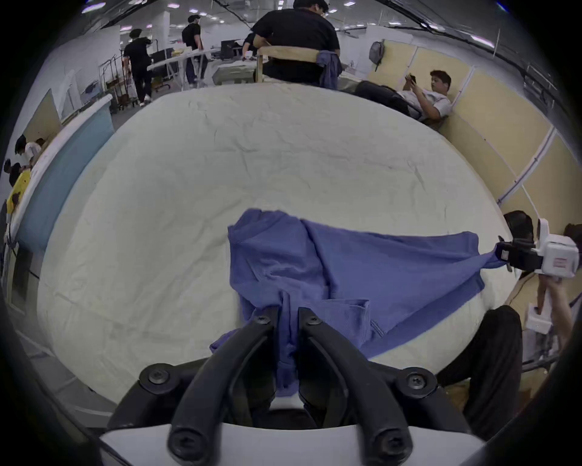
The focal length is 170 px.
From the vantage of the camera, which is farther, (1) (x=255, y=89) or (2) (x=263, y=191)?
(1) (x=255, y=89)

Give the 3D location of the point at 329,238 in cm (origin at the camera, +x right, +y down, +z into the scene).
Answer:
(4.4, 0.5, 19.6)

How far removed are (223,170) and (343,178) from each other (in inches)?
8.65

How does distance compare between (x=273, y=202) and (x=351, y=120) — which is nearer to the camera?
(x=273, y=202)

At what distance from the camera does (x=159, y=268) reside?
0.18 meters

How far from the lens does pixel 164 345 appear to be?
13.7 cm

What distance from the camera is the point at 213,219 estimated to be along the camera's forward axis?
0.748 ft

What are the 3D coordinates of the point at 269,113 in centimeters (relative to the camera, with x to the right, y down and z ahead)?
(-6.4, -34.6, 41.8)

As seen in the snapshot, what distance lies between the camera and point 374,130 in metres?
0.48

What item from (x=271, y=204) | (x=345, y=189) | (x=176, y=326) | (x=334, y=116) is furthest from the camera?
(x=334, y=116)

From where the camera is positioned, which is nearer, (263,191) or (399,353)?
(399,353)

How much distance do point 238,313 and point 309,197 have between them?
0.642ft

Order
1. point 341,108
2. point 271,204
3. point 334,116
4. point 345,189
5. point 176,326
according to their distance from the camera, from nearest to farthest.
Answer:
point 176,326
point 271,204
point 345,189
point 334,116
point 341,108

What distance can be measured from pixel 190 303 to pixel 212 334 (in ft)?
0.14

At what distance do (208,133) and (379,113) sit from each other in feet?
2.49

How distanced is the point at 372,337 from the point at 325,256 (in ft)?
0.35

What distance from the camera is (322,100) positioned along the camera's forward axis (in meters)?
0.56

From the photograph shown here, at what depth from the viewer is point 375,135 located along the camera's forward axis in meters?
0.45

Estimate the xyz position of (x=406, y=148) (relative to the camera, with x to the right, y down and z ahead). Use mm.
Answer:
(393, -290, 455)

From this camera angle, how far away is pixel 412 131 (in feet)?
1.98

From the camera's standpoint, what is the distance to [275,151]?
1.054ft

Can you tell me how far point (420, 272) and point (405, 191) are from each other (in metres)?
0.20

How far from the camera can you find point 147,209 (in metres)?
0.22
